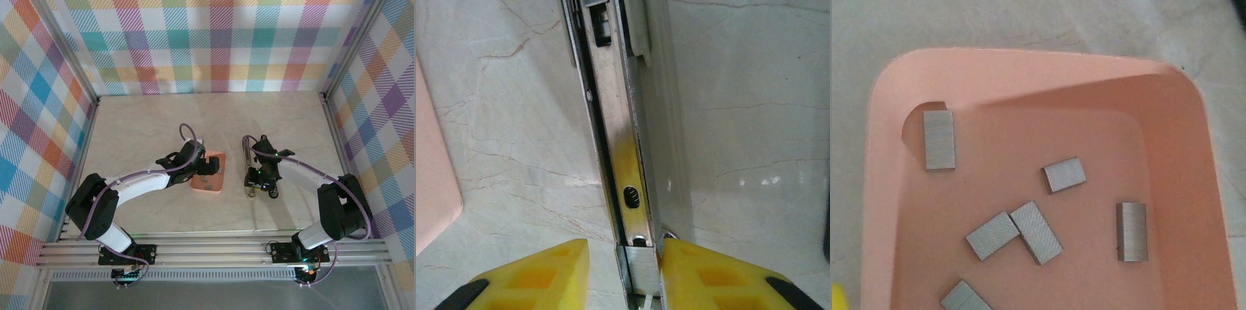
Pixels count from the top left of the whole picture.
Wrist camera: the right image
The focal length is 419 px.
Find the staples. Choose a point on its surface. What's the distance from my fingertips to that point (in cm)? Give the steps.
Where the fingertips would meet: at (1057, 305), depth: about 9.3 cm
Staples: at (1038, 232), depth: about 18.0 cm
Ahead = object depth - fingertip depth = 18.0 - 9.3 = 8.7 cm
Right of the fingertips: about -0.8 cm
Down from the fingertips: about 0.1 cm
Distance = sqrt(ahead^2 + right^2 + down^2) = sqrt(8.7^2 + (-0.8)^2 + 0.1^2) = 8.7 cm
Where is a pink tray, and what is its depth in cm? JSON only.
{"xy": [876, 242], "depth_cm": 14.6}
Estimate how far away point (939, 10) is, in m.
0.199
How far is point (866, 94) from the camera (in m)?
0.180
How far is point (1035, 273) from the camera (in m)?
0.180
